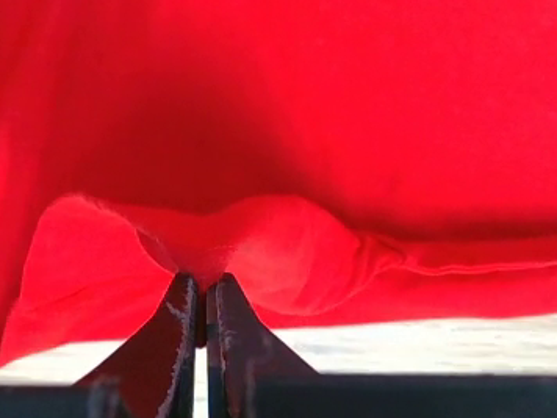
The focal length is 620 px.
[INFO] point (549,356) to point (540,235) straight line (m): 0.100
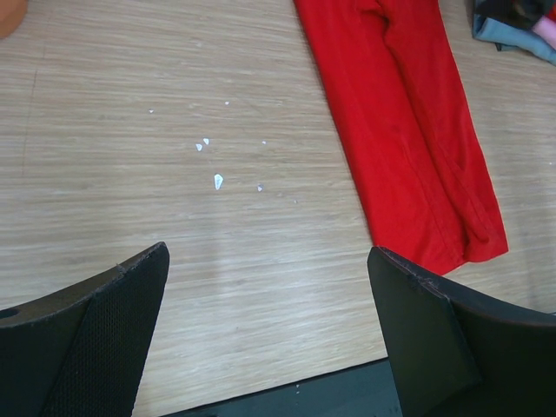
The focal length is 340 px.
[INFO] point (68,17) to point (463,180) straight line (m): 0.519
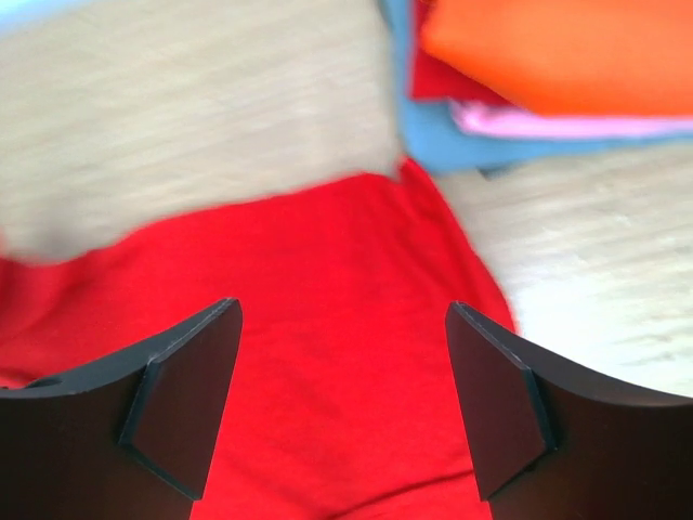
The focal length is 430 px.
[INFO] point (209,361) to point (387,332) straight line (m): 0.231
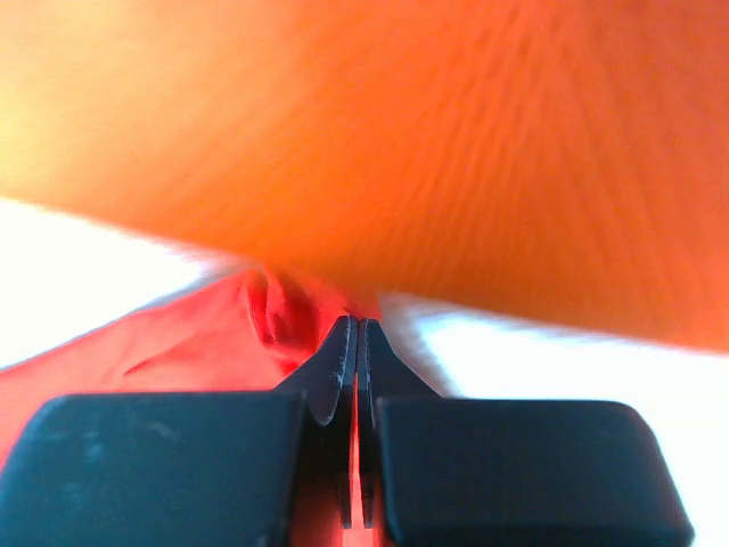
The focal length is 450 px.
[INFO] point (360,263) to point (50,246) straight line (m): 0.146
